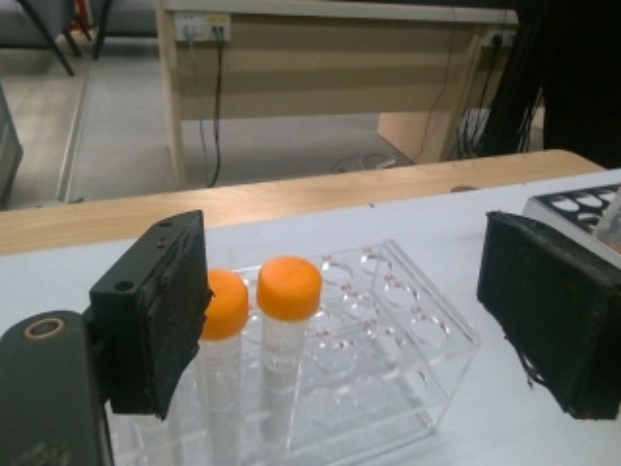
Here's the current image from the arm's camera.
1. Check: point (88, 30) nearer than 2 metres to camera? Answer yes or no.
No
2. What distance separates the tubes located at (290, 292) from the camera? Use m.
0.13 metres
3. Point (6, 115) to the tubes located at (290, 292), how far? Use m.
1.87 metres
